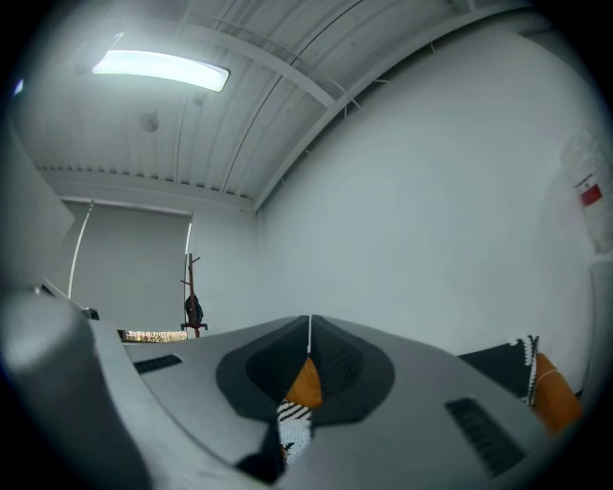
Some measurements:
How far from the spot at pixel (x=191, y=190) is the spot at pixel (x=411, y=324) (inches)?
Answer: 113.8in
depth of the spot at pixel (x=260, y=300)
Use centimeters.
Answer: 189.7cm
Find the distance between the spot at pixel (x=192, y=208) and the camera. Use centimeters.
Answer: 178.0cm
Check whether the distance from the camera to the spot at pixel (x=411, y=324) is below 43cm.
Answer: No
